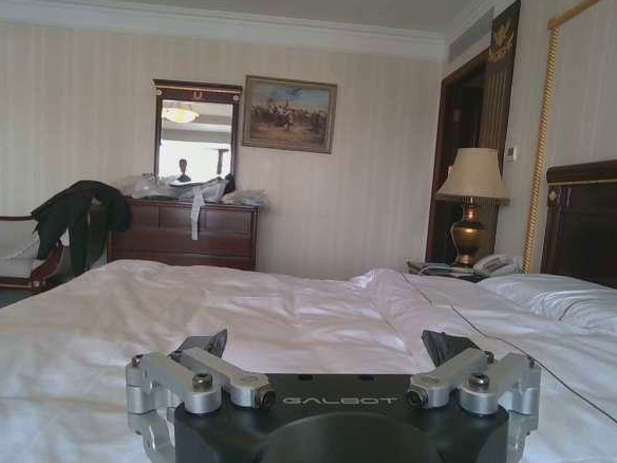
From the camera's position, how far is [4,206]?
361.3 centimetres

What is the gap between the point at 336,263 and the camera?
12.754 feet

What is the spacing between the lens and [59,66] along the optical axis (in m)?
3.569

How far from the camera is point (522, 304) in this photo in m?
1.608

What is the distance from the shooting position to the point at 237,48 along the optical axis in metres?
3.672

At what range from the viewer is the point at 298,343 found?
3.137 ft

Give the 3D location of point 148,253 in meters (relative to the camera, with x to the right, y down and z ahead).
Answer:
(-1.268, 0.173, 3.258)

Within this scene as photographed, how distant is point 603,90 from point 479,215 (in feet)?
3.313

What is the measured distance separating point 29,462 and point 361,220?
11.504 feet

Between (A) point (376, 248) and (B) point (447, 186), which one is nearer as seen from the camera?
(B) point (447, 186)

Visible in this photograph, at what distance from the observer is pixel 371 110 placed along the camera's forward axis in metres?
3.801

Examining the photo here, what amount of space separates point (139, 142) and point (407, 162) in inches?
95.35

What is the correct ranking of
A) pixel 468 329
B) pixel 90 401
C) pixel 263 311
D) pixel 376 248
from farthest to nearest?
pixel 376 248 > pixel 263 311 > pixel 468 329 > pixel 90 401

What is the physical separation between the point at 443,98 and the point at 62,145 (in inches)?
133.95

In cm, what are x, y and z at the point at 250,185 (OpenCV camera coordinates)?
(-52.3, -41.6, 377.1)

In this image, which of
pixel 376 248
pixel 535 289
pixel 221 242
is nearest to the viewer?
pixel 535 289

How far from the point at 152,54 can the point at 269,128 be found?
119.6cm

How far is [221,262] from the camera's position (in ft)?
10.844

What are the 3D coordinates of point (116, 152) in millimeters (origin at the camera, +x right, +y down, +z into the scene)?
(-1700, -698, 3656)

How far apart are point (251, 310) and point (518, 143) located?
6.877 feet

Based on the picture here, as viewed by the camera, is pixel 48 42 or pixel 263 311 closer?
pixel 263 311

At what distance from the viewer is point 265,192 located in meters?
3.787
